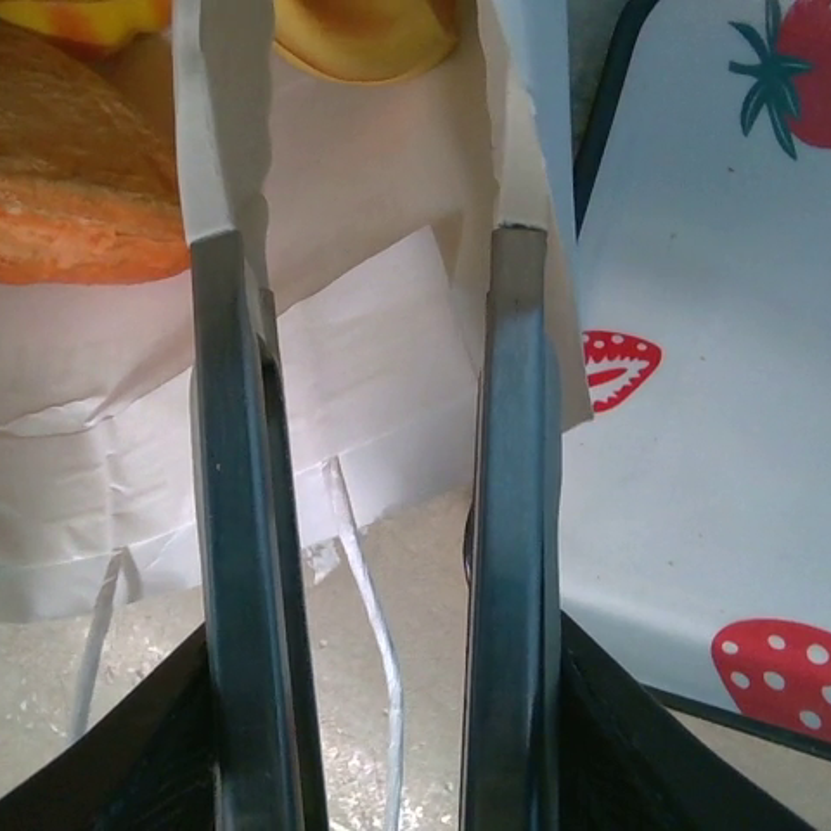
**Question:** Which side should I shove the strawberry tray near 757,347 from, left or right, so it slides out of the frame across the more distant side edge?
**Answer:** right

**Question:** Suppose the strawberry tray near 757,347 gets flicked horizontally so it crosses the whole picture before leaving. Does it go right or left?
**Answer:** left

